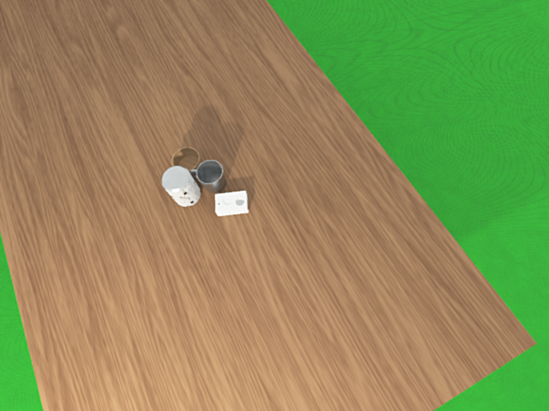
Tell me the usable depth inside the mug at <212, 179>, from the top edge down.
6.4cm

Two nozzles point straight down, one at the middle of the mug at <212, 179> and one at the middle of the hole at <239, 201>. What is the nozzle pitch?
10.4cm

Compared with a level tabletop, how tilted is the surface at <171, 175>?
0 degrees

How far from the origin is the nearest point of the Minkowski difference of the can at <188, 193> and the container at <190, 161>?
1.5cm

